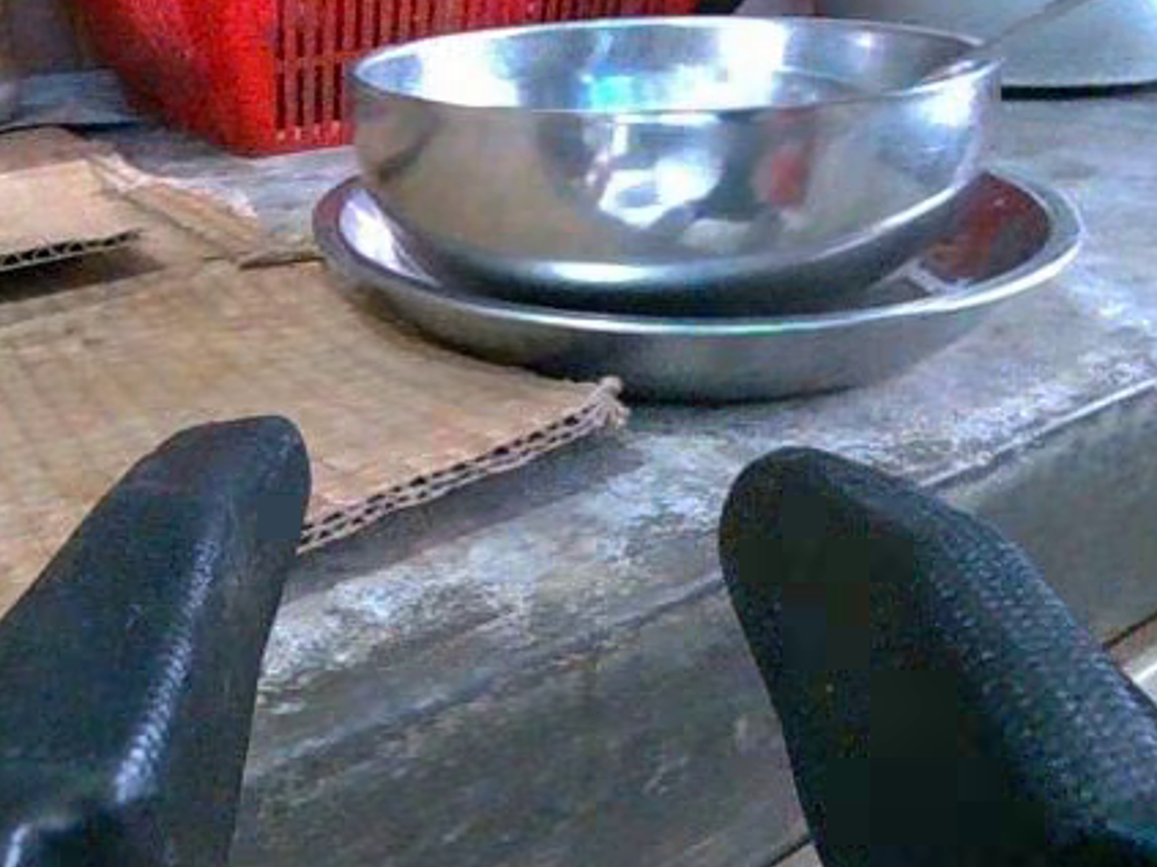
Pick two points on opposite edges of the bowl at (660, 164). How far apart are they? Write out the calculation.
Actual span ≈ 12.7 cm
Edges: (362, 164), (980, 164)
Apparent span = 980 - 362 = 618 px
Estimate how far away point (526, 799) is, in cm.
17.2
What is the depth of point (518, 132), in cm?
20.3
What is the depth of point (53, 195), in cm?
37.7
